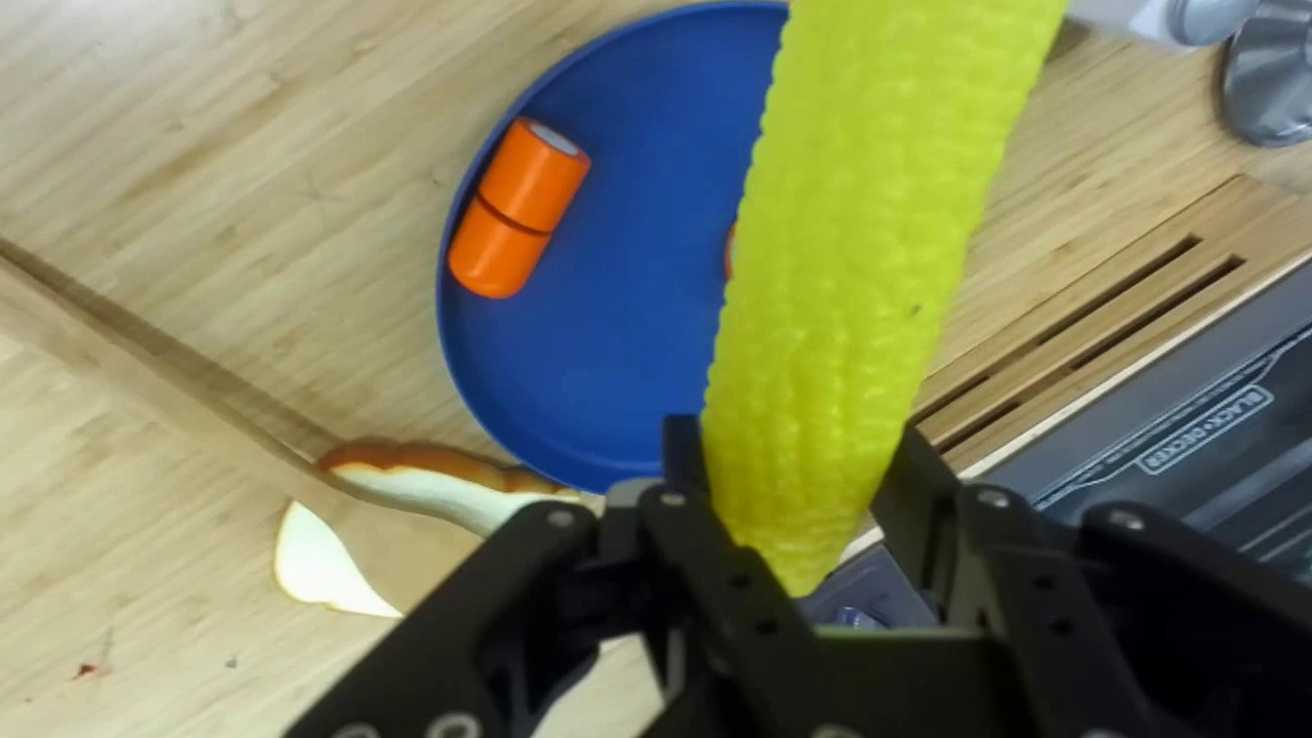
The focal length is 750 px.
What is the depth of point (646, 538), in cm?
11.8
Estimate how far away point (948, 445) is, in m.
0.42
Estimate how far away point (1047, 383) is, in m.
0.41
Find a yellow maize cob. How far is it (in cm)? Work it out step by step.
Location: (861, 235)
Edges: (734, 224), (951, 307)
Apparent span = sqrt((951 - 734)^2 + (307 - 224)^2) = 232 px
Actual span ≈ 4.1 cm
Distance = focal length * actual span / apparent span = 750 * 4.1 / 232 = 13.3 cm
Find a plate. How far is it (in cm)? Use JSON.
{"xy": [634, 349], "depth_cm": 38.1}
